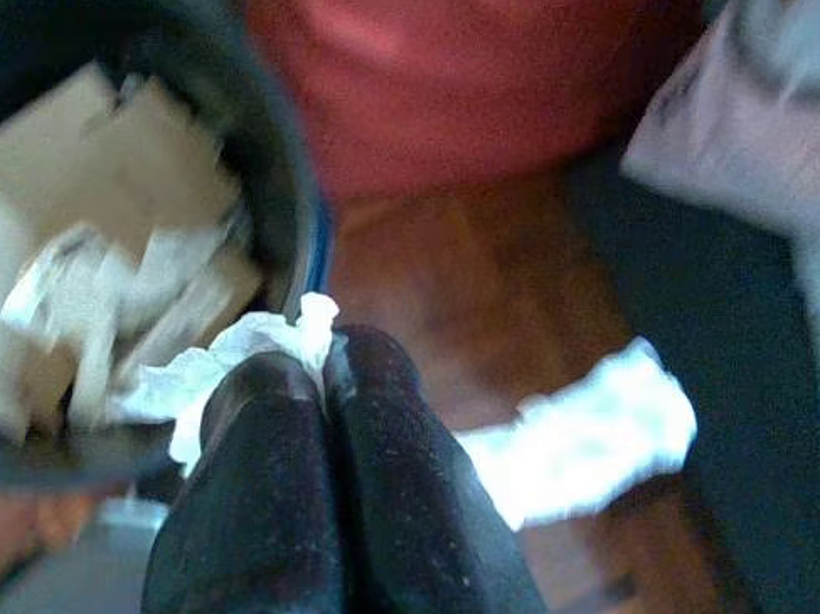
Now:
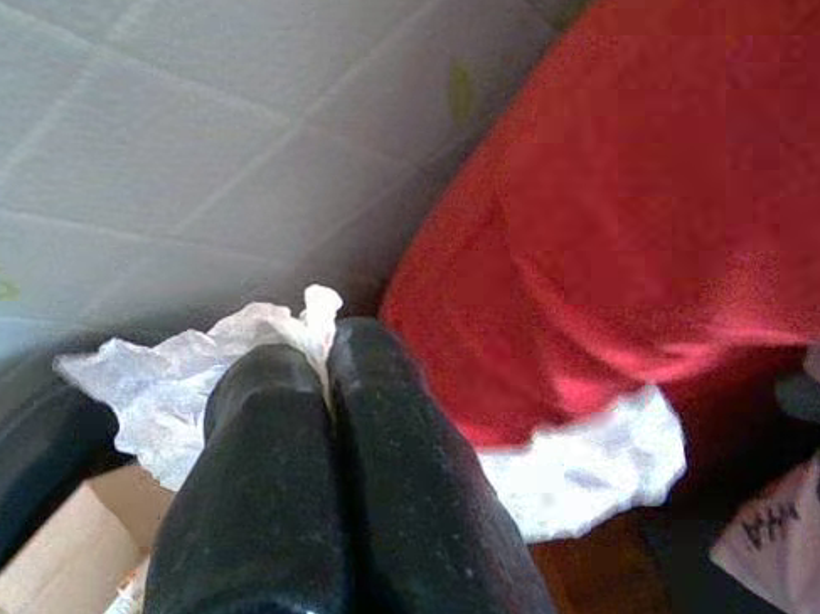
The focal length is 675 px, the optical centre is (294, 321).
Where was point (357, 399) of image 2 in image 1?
on the gripper
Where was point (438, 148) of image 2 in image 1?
out of view
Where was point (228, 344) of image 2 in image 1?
moved
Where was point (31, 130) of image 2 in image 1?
out of view
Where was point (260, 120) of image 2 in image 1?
out of view
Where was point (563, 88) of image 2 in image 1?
out of view
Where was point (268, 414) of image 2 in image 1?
on the gripper
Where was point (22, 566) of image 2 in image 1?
out of view
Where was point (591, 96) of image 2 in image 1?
out of view
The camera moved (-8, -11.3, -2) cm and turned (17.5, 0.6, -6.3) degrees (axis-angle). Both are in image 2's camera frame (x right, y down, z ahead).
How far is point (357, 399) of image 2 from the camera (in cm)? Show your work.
In image 1: it moves with the camera, so can't triangulate
Depth ≈ 7.2 cm
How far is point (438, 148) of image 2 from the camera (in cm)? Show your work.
In image 1: out of view, so can't triangulate
Depth ≈ 38.0 cm
